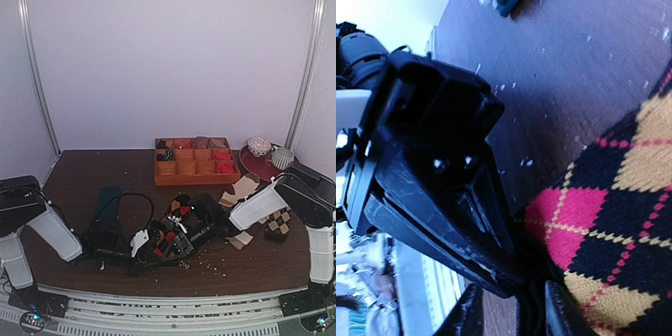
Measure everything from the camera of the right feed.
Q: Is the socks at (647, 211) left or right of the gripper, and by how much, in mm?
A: 41 to the right
